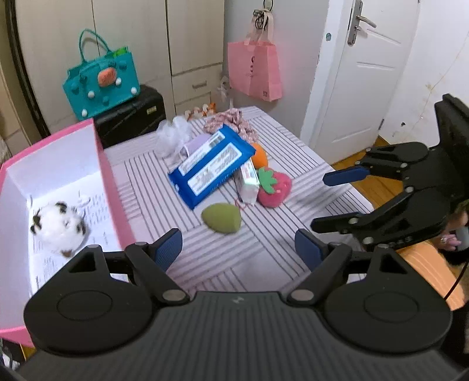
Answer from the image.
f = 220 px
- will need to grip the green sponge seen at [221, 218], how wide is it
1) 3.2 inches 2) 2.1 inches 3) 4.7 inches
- 2)
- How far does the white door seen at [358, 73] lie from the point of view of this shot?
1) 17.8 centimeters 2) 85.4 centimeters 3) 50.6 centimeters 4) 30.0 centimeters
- 2)
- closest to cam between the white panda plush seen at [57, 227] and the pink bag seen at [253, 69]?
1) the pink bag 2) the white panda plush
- 2)
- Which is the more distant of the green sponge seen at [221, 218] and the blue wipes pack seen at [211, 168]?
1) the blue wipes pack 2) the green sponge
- 1)
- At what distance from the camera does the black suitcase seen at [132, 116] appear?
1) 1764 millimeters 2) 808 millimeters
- 2)
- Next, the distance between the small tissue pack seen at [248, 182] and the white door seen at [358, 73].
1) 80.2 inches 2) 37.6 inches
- 2)
